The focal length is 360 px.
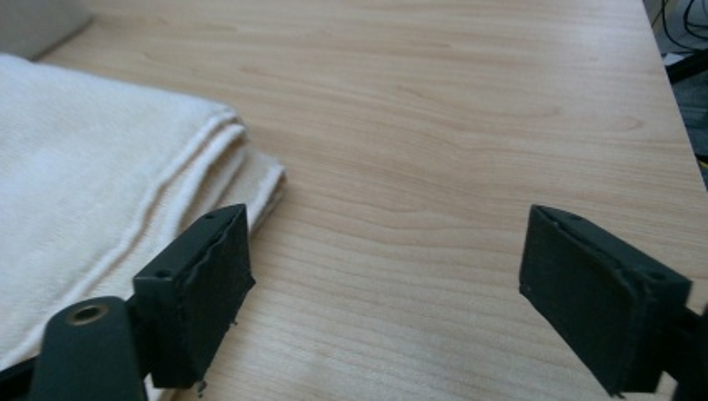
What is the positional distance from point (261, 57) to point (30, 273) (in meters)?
0.204

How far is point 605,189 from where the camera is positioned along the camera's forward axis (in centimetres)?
17.2

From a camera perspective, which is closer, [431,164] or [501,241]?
[501,241]

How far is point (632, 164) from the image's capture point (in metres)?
0.180

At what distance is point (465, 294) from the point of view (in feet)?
0.475

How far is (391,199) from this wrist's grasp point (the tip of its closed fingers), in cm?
6.7

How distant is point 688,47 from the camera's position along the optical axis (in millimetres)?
1084

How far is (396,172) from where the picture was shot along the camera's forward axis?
0.619 feet

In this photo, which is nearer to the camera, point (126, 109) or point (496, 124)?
point (126, 109)

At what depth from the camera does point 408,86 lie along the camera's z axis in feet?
0.767

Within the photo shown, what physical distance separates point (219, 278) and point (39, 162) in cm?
12.5

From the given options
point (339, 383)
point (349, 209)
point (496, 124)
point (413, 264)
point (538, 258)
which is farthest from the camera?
point (496, 124)

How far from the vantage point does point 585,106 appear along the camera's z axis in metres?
0.210

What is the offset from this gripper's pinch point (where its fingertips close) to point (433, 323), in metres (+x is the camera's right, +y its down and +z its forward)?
(0.022, 0.041, 0.026)

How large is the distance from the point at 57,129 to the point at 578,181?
239 mm

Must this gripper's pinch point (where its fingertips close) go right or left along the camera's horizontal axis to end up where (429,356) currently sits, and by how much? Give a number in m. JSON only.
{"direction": "right", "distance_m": 0.019}

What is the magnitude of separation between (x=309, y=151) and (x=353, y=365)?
0.380 ft

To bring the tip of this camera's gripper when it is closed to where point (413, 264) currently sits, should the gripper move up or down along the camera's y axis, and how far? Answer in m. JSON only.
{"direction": "down", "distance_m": 0.021}

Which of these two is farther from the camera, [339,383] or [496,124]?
[496,124]

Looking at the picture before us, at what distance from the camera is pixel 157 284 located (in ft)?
0.206

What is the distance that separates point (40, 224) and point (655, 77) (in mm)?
324

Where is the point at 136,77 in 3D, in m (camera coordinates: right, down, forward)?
(-0.161, -0.091, 0.267)

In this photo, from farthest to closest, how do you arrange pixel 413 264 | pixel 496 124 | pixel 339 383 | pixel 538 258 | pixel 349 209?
pixel 496 124 > pixel 349 209 > pixel 413 264 > pixel 339 383 > pixel 538 258

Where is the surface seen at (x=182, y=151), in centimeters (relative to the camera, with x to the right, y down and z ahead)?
(-6.7, -1.9, 14.1)

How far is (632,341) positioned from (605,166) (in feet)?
0.483

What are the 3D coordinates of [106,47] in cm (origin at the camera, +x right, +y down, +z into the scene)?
(-20.6, -12.7, 30.0)

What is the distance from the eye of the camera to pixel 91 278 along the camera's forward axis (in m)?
0.116
